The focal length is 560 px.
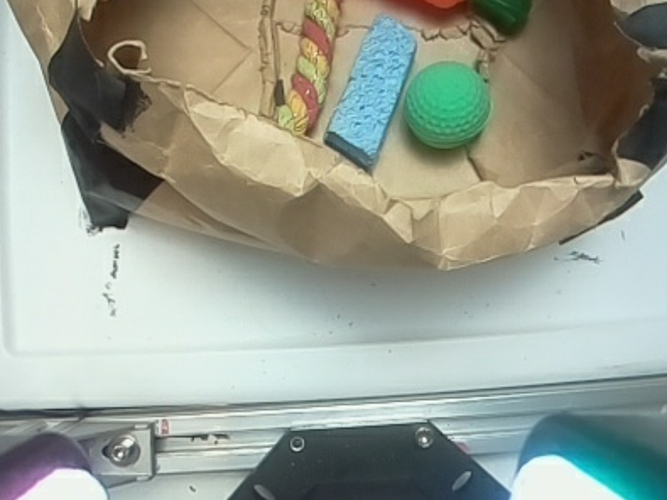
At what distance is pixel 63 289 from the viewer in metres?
0.273

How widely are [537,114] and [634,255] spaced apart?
88mm

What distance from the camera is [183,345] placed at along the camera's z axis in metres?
0.274

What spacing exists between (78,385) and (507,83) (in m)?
0.267

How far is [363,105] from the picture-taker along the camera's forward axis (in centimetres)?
26.8

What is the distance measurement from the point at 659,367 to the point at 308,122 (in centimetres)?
21.7

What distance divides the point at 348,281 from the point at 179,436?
0.377ft

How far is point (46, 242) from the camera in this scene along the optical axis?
0.900ft

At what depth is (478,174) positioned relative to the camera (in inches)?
11.30

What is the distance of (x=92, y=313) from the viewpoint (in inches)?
10.72

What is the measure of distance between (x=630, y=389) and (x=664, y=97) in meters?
0.163

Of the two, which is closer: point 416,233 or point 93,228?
point 416,233

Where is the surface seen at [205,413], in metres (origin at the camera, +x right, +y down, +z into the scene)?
(-0.064, 0.081, 0.272)

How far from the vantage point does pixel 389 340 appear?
0.280 m

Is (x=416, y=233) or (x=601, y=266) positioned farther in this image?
(x=601, y=266)

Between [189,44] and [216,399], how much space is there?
0.183 meters

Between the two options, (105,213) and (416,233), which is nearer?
(416,233)

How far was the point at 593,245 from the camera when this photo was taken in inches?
11.41

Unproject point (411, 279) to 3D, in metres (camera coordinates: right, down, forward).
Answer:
(0.039, 0.015, 0.283)

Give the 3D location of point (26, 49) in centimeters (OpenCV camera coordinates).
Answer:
(-16.3, -10.7, 28.2)

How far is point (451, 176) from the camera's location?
0.286m
